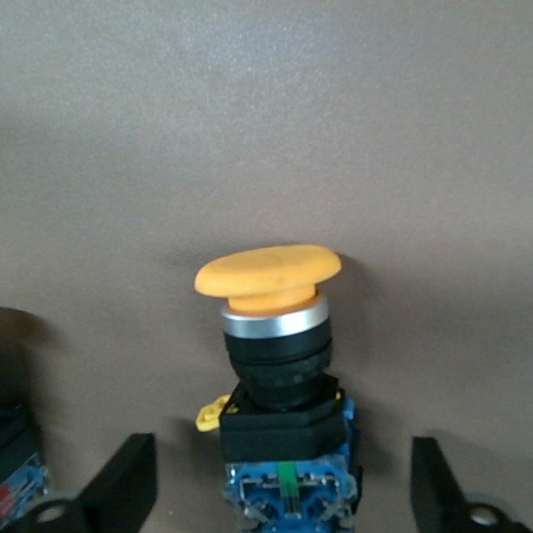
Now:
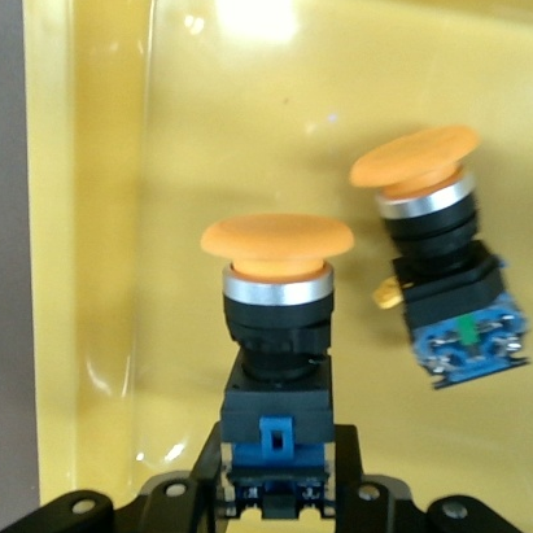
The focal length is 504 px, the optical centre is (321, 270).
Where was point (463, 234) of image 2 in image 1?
moved
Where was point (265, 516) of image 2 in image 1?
out of view
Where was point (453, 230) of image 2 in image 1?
moved
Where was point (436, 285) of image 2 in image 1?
moved
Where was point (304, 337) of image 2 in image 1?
moved
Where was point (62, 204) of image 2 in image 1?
out of view
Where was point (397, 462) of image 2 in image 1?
out of view
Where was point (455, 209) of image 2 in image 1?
moved
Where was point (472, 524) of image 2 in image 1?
on the gripper
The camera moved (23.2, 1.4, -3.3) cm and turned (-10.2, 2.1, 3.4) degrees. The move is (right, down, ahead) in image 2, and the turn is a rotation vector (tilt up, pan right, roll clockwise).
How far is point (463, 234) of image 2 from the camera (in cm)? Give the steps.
Same point in image 1: it moved, so can't triangulate
Depth by eye ≈ 15.1 cm
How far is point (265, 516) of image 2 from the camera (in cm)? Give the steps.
Same point in image 1: out of view, so can't triangulate
Depth by eye ≈ 13.5 cm
